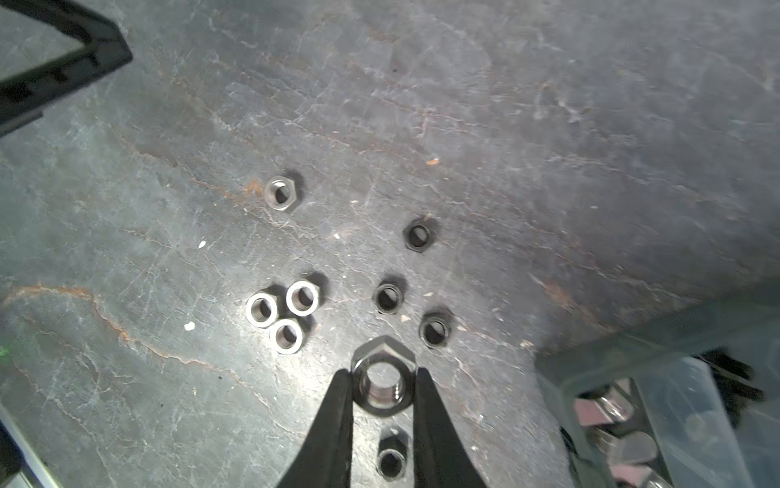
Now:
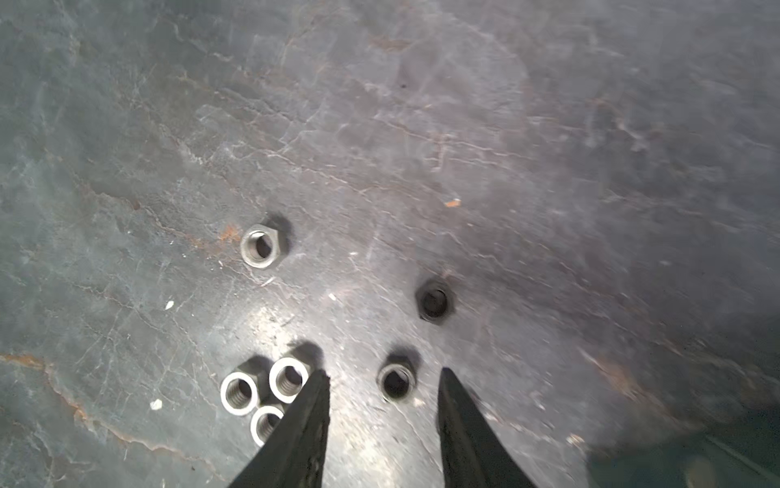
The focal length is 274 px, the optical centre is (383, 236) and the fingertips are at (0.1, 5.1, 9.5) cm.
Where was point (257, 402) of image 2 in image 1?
[276, 317]
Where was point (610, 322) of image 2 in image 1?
[553, 253]
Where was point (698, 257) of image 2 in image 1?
[618, 202]
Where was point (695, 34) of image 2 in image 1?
[615, 35]
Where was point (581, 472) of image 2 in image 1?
[531, 369]
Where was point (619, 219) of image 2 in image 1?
[559, 174]
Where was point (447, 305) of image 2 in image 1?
[428, 241]
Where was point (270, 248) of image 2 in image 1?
[287, 196]
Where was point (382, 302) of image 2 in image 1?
[376, 239]
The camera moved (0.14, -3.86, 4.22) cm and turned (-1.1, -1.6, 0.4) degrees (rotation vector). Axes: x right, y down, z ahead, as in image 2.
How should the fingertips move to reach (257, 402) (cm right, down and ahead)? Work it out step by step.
In image 1: (276, 317)
Lens distortion: small
Without the rotation = (276, 317) rotated by (1.1, 1.6, -0.4) degrees = (286, 311)
Shift in y = 311 − 402 = -91 px
Pixels from centre = 311 − 236 = 75 px
Depth = (focal length × move down − pixels from centre × move ahead) ÷ shift = (274 × (-3.86) − 75 × 4.22) ÷ (-91) = (-1057.64 − 316.5) ÷ (-91) = -1374.14 ÷ (-91) = 15.1 cm
Right of the camera ≈ -7.0 cm
Down from the camera ≈ 8.5 cm
From the fingertips = (right, down, depth) − fingertips = (-7.0, 8.5, 15.1) − (0.1, 5.1, 9.5) = (-7.1, 3.4, 5.6) cm
Would closing now pinch that exact spot? no
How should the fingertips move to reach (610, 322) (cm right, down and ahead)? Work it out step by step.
In image 1: (553, 253)
Lens distortion: small
Without the rotation = (553, 253) rotated by (1.1, 1.6, -0.4) degrees = (564, 247)
Shift in y = 247 − 322 = -75 px
Pixels from centre = 247 − 236 = 11 px
Depth = (focal length × move down − pixels from centre × move ahead) ÷ shift = (274 × (-3.86) − 11 × 4.22) ÷ (-75) = (-1057.64 − 46.42) ÷ (-75) = -1104.06 ÷ (-75) = 14.7 cm
Right of the camera ≈ 12.2 cm
Down from the camera ≈ 4.4 cm
From the fingertips = (right, down, depth) − fingertips = (12.2, 4.4, 14.7) − (0.1, 5.1, 9.5) = (12.1, -0.7, 5.2) cm
Would closing now pinch that exact spot? no
